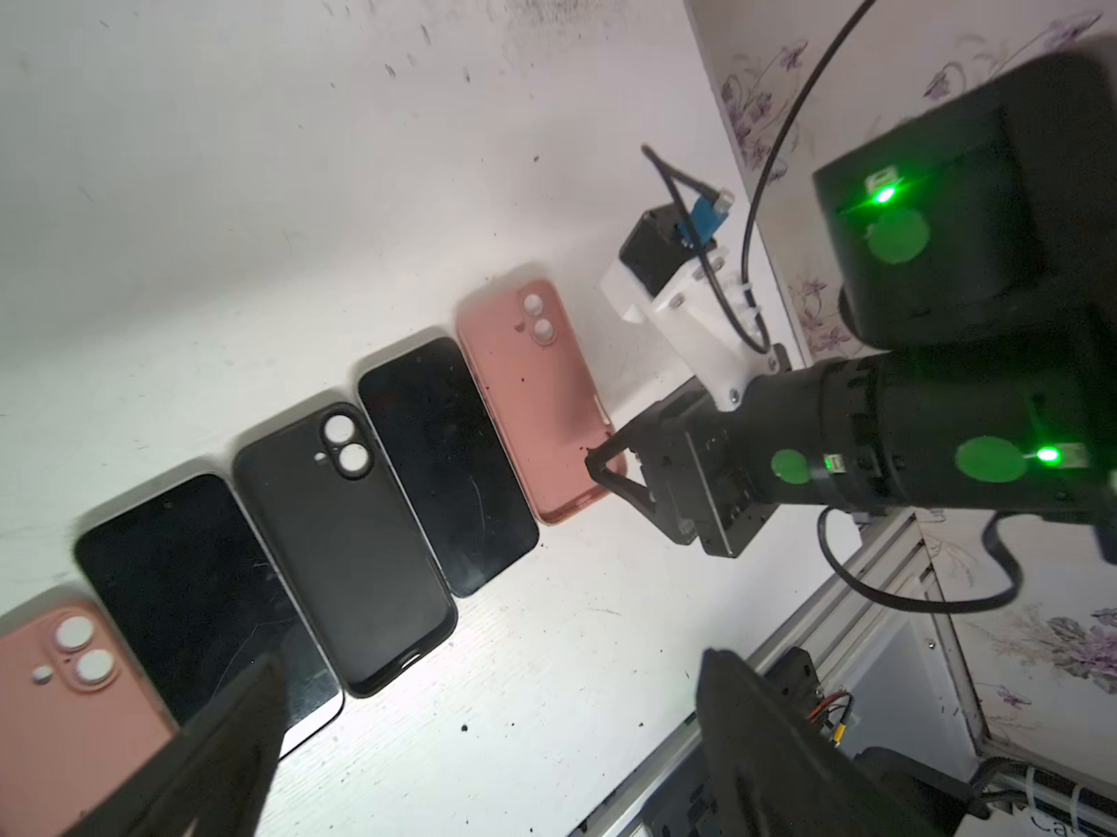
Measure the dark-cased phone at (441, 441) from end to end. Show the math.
Real size: about 14.6 cm
Edges: (401, 356), (503, 570)
Size in pixels = sqrt((503 - 401)^2 + (570 - 356)^2) = 237 px
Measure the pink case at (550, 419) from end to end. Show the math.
Real size: about 15.5 cm
Edges: (498, 293), (586, 506)
Size in pixels = sqrt((586 - 498)^2 + (506 - 293)^2) = 230 px
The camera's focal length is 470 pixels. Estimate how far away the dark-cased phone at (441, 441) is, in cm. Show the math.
Distance = focal length * real size / size in pixels = 470 * 14.6 / 237 = 29.0 cm
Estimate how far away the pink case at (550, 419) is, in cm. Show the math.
Distance = focal length * real size / size in pixels = 470 * 15.5 / 230 = 31.7 cm
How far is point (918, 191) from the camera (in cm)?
12.9
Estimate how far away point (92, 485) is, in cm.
23.2
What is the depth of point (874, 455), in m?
0.17
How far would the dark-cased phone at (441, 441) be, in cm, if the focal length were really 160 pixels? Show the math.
Distance = focal length * real size / size in pixels = 160 * 14.6 / 237 = 9.9 cm
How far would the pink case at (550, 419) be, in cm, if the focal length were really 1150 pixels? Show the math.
Distance = focal length * real size / size in pixels = 1150 * 15.5 / 230 = 77.5 cm
